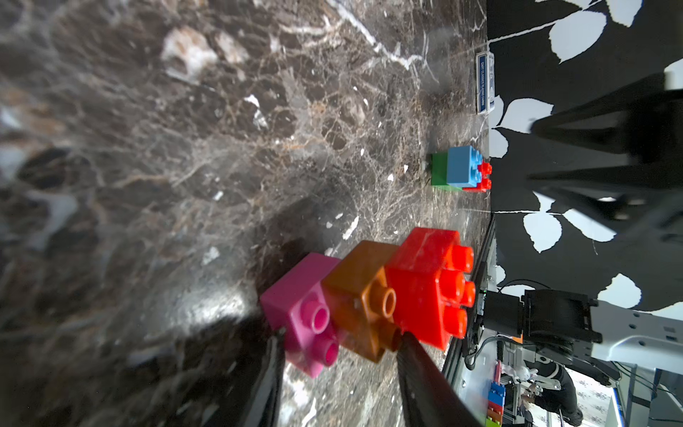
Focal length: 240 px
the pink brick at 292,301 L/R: left
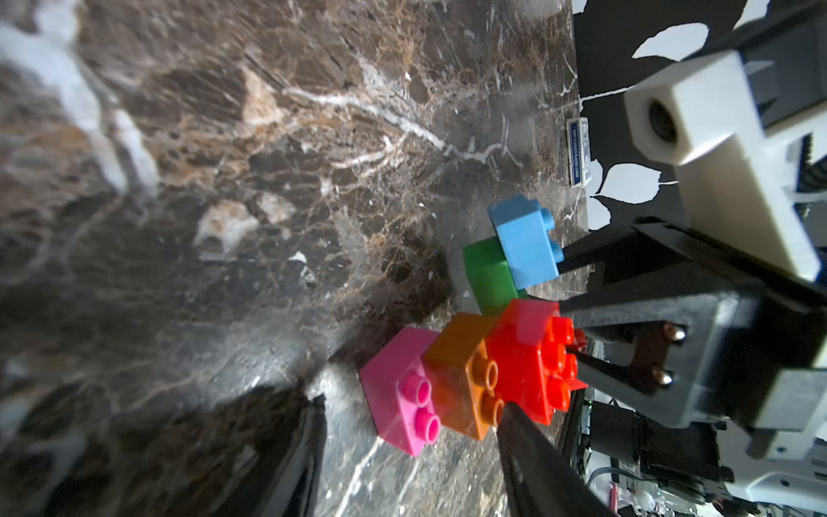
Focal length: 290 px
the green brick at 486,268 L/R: right
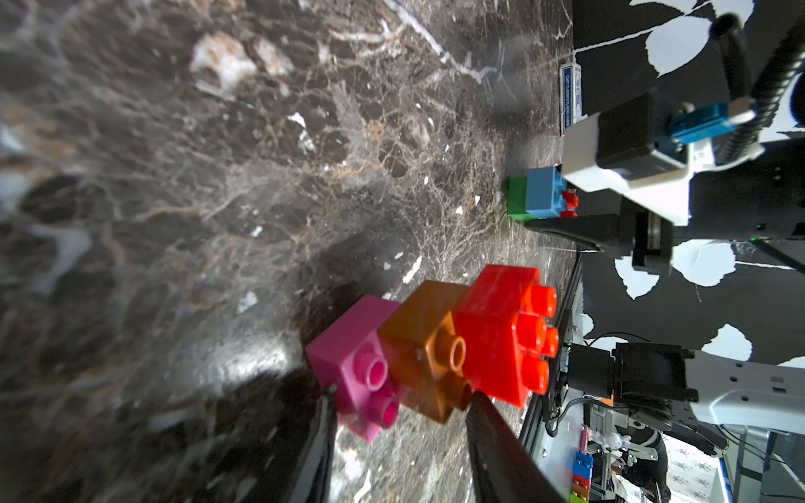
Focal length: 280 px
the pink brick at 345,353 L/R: left
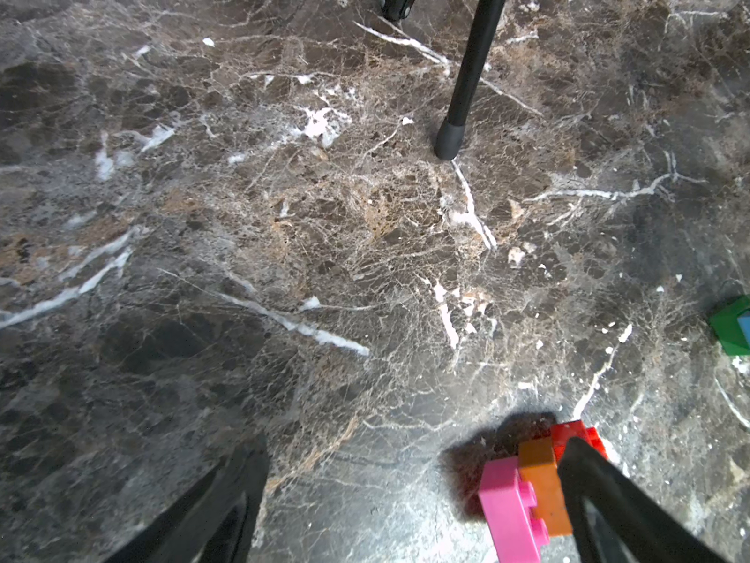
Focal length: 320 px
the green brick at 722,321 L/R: right
